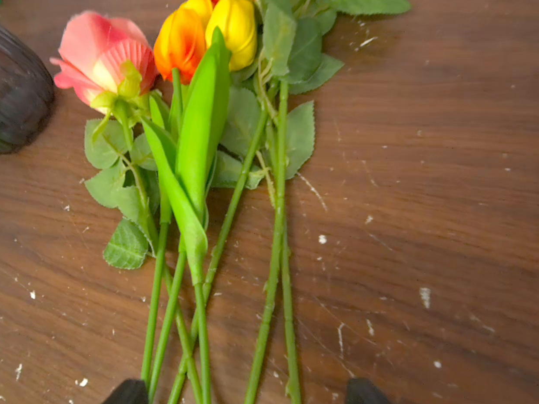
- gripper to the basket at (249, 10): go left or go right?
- I can't find the basket in this picture.
- The yellow tulip at (234, 25): nearer than 40 cm to the end effector's fingertips? (yes/no)
- yes
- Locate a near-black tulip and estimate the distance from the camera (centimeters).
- No near-black tulip in view, so I can't say.
- What is the two-direction offset between the gripper axis and the orange tulip at (180, 41)?
- Move 3 cm left and 10 cm up.
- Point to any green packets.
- I'd need a view that shows the green packets, and this one doesn't.
